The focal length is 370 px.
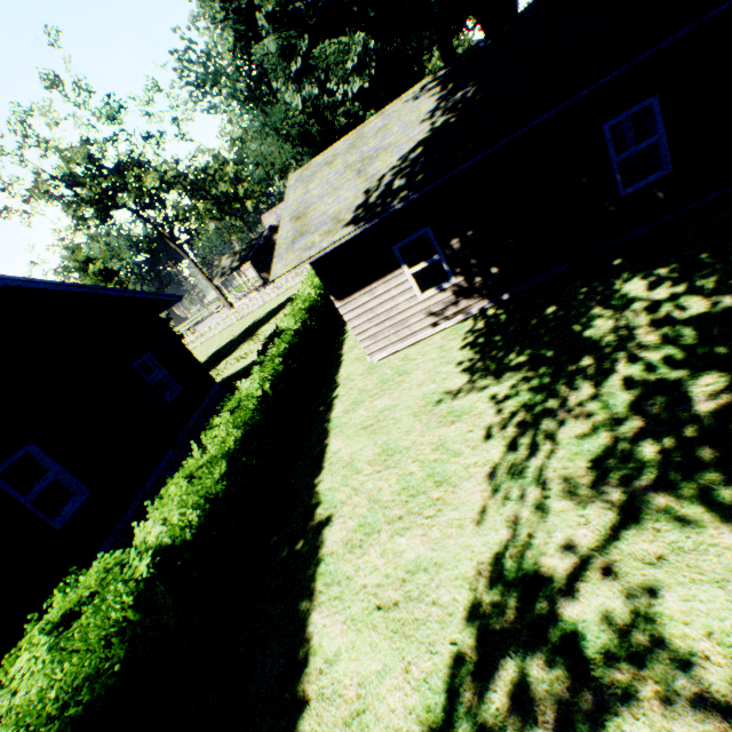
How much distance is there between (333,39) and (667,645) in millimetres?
23553

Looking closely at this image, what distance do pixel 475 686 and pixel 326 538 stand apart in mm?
3095

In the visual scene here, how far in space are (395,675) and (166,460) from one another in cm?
876

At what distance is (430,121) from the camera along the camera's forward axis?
923 cm

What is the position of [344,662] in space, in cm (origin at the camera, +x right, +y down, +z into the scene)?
(-24, 343, 423)

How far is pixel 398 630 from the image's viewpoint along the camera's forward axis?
13.8 feet

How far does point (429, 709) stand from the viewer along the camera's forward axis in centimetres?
346

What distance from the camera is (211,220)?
226 feet

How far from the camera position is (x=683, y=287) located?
638 centimetres

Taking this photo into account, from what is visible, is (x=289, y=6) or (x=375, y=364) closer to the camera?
(x=375, y=364)

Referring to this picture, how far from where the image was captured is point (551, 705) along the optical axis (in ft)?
10.0

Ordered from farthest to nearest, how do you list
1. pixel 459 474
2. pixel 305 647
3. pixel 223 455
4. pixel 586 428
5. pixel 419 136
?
pixel 419 136, pixel 223 455, pixel 459 474, pixel 586 428, pixel 305 647

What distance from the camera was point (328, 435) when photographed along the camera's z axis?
346 inches

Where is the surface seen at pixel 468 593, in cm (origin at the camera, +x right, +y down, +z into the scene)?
(116, 257, 414)

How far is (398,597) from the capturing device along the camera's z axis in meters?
4.53

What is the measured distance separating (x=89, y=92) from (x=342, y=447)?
105ft

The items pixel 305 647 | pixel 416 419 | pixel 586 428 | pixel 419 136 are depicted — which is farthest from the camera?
pixel 419 136

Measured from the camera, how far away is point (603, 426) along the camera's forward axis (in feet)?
16.3

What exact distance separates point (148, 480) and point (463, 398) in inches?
326

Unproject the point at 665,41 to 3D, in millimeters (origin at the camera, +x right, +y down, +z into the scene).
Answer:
(4961, -5378, 6070)

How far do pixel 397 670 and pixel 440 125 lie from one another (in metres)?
10.3

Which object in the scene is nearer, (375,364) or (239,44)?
(375,364)

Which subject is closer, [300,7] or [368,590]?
[368,590]
